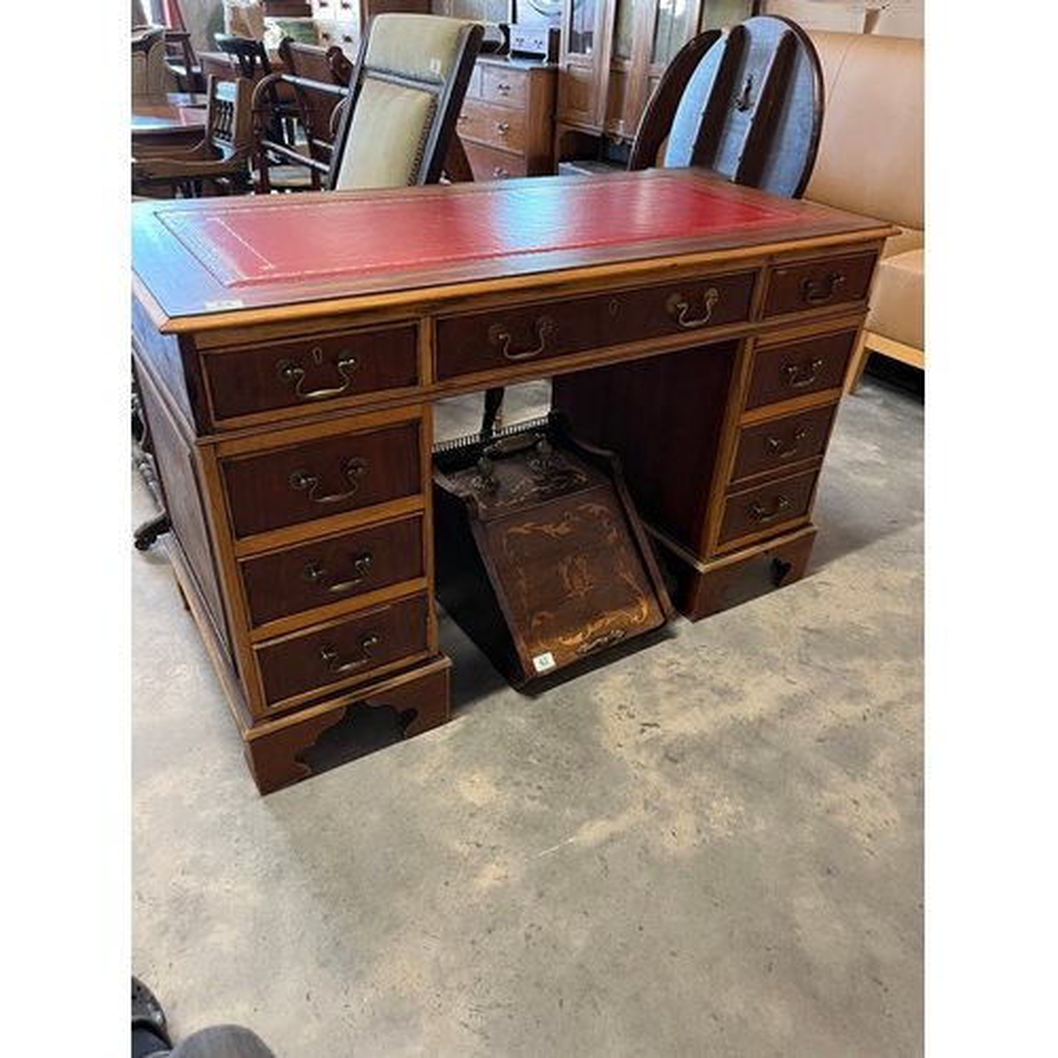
1. The desk drawer @ (x=589, y=322), length end to end? Use a full sentence.
The true length of the desk drawer @ (x=589, y=322), not its pixel size, is 48cm.
